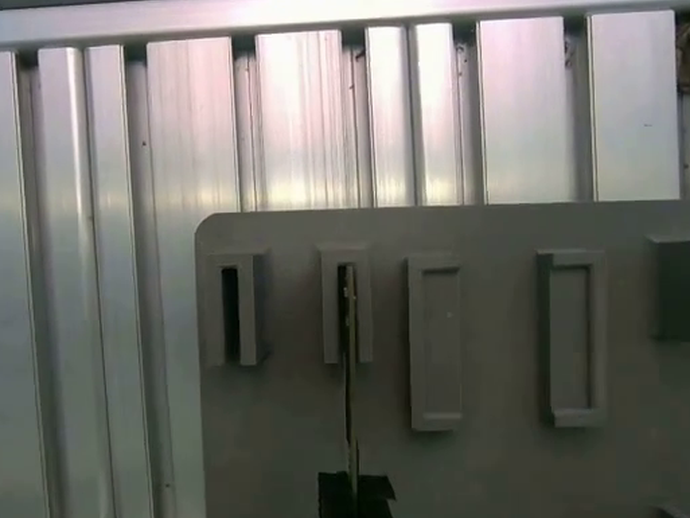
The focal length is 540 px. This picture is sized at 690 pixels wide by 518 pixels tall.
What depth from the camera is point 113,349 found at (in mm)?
191

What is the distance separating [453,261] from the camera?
0.583 ft

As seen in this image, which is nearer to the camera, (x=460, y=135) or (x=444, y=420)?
(x=444, y=420)

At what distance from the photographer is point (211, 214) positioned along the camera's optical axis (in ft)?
0.631

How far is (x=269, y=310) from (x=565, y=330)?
3.96 inches

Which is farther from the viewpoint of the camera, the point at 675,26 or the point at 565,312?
the point at 675,26

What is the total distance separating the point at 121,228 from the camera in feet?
0.629

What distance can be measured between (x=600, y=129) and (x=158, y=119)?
160mm

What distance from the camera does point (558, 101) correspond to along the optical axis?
19.8 cm

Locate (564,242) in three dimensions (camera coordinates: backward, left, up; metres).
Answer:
(-0.190, -0.076, 0.005)

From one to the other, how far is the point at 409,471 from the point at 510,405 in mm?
43

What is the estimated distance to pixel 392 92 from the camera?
19.6 centimetres

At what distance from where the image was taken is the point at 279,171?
19.4 centimetres

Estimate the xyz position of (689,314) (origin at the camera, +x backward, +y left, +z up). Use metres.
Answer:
(-0.175, -0.110, -0.018)

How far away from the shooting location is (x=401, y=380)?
0.614 feet

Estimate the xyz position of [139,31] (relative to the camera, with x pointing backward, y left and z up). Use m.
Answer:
(-0.192, 0.075, 0.082)

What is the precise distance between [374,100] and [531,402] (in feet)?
0.398

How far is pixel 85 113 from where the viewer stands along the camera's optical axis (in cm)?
19.3

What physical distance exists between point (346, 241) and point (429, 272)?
0.101ft

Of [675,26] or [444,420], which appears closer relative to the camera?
[444,420]

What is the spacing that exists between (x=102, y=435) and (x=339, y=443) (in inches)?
3.50
